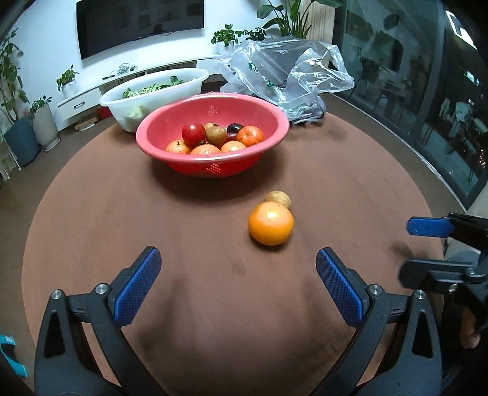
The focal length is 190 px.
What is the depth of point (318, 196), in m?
0.21
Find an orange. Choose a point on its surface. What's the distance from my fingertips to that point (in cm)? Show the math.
Where the fingertips would meet: pixel (237, 244), depth ≈ 13.1 cm
Orange: pixel (270, 224), depth ≈ 14.8 cm
Forward = object depth − fingertip depth = 14.8 − 13.1 = 1.7 cm
Right of the fingertips ≈ 2.6 cm
Down from the fingertips ≈ -1.2 cm
Distance = √(forward² + right² + down²) = √(1.7² + 2.6² + (-1.2)²) = 3.3 cm
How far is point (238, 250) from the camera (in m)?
0.17
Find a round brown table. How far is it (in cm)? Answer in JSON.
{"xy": [122, 219], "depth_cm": 18.4}
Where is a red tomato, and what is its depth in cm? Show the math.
Location: (194, 133)
Opposite edges: (183, 140), (203, 126)
Span in pixels = √((203 − 183)² + (140 − 126)²) = 24 px
Physical span ≈ 3.0 cm
Depth = focal length × physical span / span in pixels = 190 × 3.0 / 24 = 23.8 cm
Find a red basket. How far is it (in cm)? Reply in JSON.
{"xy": [171, 128], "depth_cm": 26.6}
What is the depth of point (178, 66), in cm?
153.0
